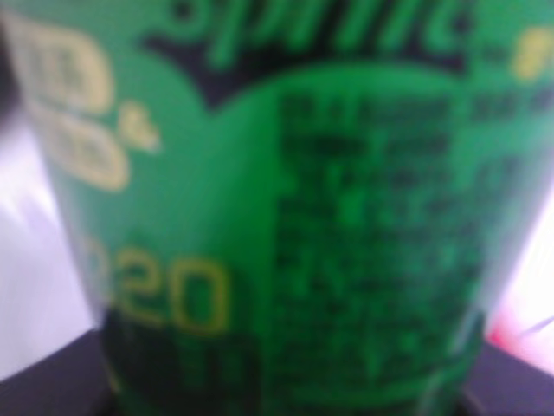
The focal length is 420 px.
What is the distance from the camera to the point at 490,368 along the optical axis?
0.230 ft

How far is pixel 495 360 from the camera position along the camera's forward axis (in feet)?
0.236
